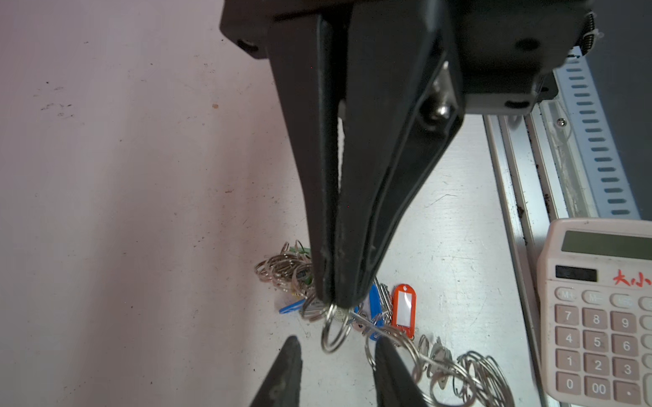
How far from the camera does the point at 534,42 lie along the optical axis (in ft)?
0.245

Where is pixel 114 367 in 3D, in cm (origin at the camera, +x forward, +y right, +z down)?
(28.3, -20.2, 14.6)

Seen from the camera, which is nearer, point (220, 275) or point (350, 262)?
point (350, 262)

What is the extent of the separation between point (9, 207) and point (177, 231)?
21.0cm

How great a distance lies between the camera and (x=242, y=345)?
27.5 cm

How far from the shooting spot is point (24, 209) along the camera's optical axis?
0.341 meters

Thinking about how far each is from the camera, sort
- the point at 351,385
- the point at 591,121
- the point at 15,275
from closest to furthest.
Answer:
1. the point at 351,385
2. the point at 591,121
3. the point at 15,275

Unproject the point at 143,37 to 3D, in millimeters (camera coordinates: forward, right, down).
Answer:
(399, -255, -219)

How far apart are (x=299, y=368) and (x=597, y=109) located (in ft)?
1.339

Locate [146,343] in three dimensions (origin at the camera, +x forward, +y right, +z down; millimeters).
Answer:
(285, -173, 127)

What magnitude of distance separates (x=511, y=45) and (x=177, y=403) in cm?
34.2

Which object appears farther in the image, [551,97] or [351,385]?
[551,97]

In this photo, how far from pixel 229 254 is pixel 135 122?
0.208 m

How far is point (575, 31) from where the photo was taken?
0.067 meters

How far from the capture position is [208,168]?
33.2 cm

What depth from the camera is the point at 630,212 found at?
0.269 m

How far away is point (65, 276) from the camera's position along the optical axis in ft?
1.026

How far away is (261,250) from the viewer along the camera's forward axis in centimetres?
29.9

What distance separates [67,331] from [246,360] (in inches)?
7.31

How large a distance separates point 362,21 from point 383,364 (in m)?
0.086

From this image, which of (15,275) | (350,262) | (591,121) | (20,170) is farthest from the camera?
(20,170)

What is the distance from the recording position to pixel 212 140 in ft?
1.122

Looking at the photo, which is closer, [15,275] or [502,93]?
[502,93]
